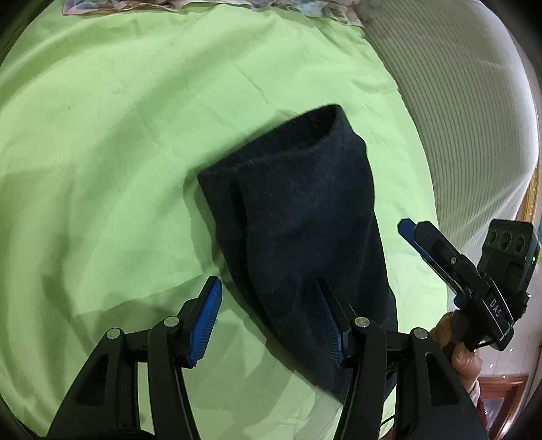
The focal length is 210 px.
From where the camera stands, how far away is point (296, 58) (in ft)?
0.556

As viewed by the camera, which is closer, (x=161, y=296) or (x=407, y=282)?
(x=161, y=296)

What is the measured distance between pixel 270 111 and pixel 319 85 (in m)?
0.096

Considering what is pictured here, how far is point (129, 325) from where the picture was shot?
3.66 inches

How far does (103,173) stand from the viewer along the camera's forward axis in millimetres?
89

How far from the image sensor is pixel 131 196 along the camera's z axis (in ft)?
0.326

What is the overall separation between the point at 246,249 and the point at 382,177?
0.261 m

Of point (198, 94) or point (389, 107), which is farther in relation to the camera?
point (389, 107)

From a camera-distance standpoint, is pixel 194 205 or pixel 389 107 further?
pixel 389 107

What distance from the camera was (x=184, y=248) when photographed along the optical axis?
0.117m

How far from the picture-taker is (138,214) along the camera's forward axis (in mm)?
102

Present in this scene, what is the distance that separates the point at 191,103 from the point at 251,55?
7.4 cm

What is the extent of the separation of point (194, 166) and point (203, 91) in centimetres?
5.6

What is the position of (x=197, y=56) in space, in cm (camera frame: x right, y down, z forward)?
(-5.1, -12.6, 11.0)

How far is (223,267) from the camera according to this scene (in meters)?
0.130

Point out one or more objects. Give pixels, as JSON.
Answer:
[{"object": "striped padded headboard", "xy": [457, 112]}]

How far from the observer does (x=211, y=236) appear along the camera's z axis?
0.127 metres

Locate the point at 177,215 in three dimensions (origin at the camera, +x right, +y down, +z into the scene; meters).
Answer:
(-0.053, -0.006, 0.115)
